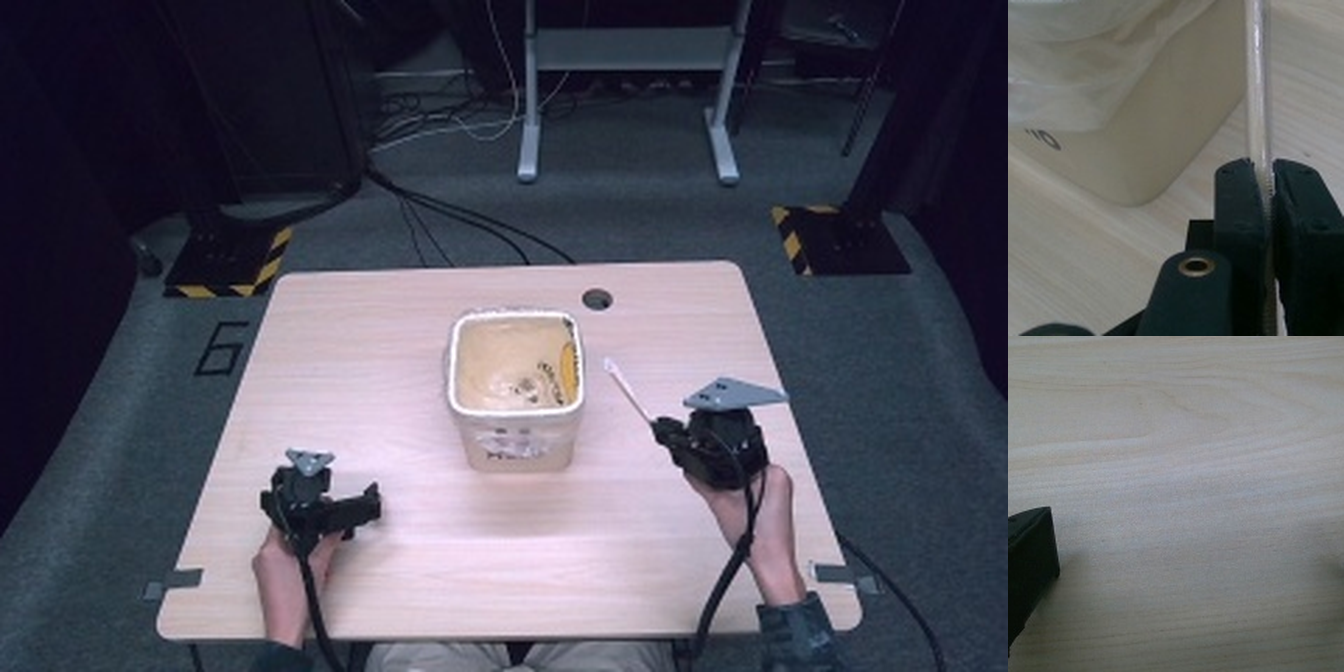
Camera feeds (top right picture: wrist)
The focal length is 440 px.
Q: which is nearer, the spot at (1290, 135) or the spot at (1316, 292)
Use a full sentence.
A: Of the spot at (1316, 292) and the spot at (1290, 135), the one nearer the lens is the spot at (1316, 292).
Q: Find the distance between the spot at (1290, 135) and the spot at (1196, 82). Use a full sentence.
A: The actual distance between the spot at (1290, 135) and the spot at (1196, 82) is close to 85 mm.
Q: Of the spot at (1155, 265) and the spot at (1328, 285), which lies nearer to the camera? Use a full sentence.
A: Of the two, the spot at (1155, 265) and the spot at (1328, 285), the one nearest the camera is the spot at (1328, 285).
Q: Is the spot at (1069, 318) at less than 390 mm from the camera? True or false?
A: True.
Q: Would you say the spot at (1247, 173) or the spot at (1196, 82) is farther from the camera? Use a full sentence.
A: Of the spot at (1247, 173) and the spot at (1196, 82), the camera is farther from the spot at (1196, 82).
